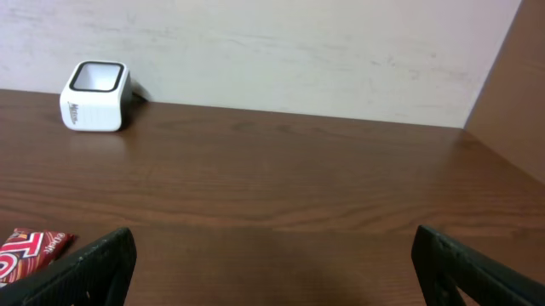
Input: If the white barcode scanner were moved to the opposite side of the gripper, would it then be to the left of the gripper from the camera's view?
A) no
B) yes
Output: A
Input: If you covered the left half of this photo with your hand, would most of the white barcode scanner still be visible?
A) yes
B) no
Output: B
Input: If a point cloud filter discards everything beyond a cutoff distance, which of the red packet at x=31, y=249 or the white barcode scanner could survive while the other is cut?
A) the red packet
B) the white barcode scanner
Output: A
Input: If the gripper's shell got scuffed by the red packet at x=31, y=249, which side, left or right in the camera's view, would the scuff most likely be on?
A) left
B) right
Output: A
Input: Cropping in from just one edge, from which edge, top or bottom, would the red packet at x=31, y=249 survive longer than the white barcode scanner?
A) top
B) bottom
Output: A
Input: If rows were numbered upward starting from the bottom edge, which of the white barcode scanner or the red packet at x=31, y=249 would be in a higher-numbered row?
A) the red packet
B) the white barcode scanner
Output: B
